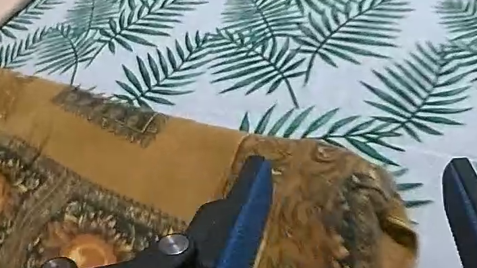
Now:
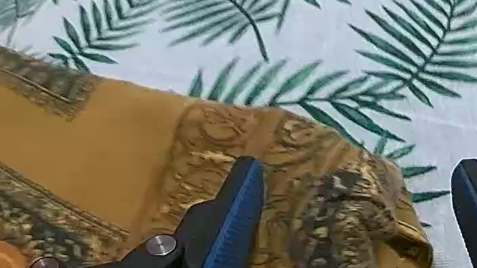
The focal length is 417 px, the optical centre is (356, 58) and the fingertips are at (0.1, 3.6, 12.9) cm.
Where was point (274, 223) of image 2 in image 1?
[312, 207]
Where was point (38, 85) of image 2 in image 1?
[114, 118]
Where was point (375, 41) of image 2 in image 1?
[379, 93]
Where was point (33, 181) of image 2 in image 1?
[115, 191]
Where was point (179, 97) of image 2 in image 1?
[234, 131]
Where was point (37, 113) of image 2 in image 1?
[114, 140]
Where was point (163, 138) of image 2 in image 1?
[227, 159]
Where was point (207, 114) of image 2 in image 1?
[260, 143]
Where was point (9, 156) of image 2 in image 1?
[89, 172]
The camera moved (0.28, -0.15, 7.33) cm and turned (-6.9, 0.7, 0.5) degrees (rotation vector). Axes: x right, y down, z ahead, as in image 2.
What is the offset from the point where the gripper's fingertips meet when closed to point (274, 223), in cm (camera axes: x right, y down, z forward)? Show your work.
Same point in image 1: (312, 207)
Lens distortion: large, but it has little effect on this depth
Corrected for the turn = (312, 207) rotated by (6.9, -0.7, -0.5) degrees = (309, 153)
Shift in y = 153 − 223 = -70 px
Pixels from centre = 153 − 58 = 95 px
Depth = (focal length × move down − pixels from centre × move ahead) / shift = (417 × (-0.15) − 95 × 7.33) / (-70) = (-62.55 − 696.35) / (-70) = -758.9 / (-70) = 10.8 cm
Right of the camera ≈ -2.3 cm
Down from the camera ≈ 4.6 cm
From the fingertips = (right, down, depth) − fingertips = (-2.3, 4.6, 10.8) − (0.1, 3.6, 12.9) = (-2.4, 1.0, -2.1) cm
If I closed now, would that point be between the fingertips? maybe
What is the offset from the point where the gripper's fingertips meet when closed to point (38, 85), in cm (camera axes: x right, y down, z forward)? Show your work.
Same point in image 1: (114, 118)
Lens distortion: too large to triangulate
Depth by eye ≈ 17.7 cm
Right of the camera ≈ -17.2 cm
Down from the camera ≈ 1.5 cm
From the fingertips = (right, down, depth) − fingertips = (-17.2, 1.5, 17.7) − (0.1, 3.6, 12.9) = (-17.3, -2.1, 4.8) cm
If I closed now, would that point be between the fingertips? no
